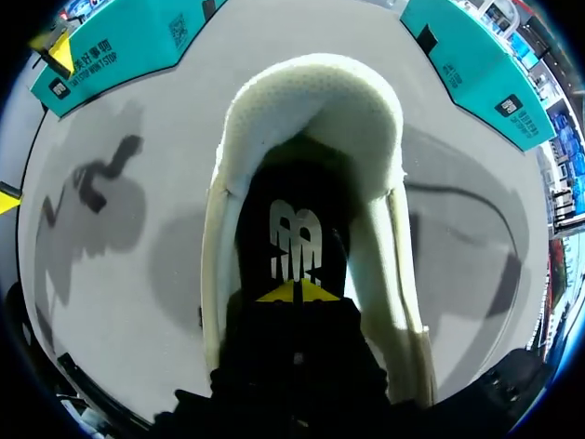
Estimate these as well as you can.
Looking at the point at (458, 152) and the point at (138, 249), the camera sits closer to the point at (138, 249).
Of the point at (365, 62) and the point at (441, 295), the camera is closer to the point at (441, 295).
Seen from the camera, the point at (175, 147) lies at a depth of 0.15 m.
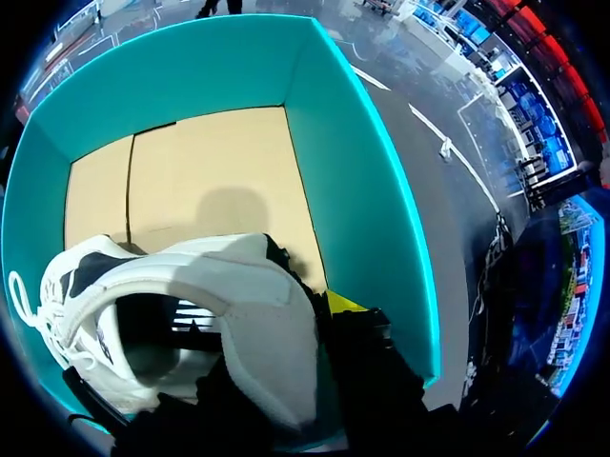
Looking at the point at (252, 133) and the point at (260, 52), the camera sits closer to the point at (260, 52).
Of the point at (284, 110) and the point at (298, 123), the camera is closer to the point at (298, 123).
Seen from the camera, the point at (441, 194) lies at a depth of 0.30 m.
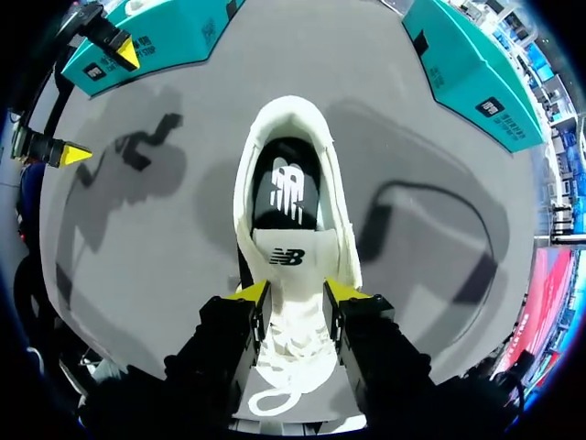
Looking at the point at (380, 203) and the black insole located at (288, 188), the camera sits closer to the black insole located at (288, 188).
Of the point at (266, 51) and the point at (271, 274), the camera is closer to the point at (271, 274).
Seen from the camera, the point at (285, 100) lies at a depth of 0.10 m.
